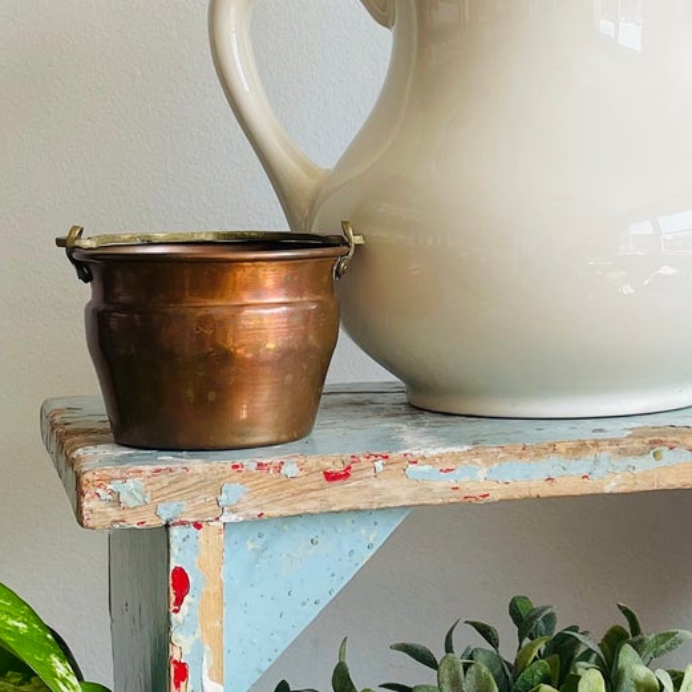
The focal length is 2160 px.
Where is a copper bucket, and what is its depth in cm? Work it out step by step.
Location: (210, 334)
Edges: (86, 342), (335, 324)
Span in pixels = √((335 − 86)² + (342 − 324)²) = 250 px
Actual span ≈ 8.6 cm
Depth = focal length × actual span / span in pixels = 2160 × 8.6 / 250 = 74.3 cm
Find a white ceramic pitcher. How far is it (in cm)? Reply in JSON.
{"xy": [539, 129], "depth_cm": 80.8}
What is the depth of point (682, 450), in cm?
77.8
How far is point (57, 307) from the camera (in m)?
1.047
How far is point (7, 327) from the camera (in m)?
1.042
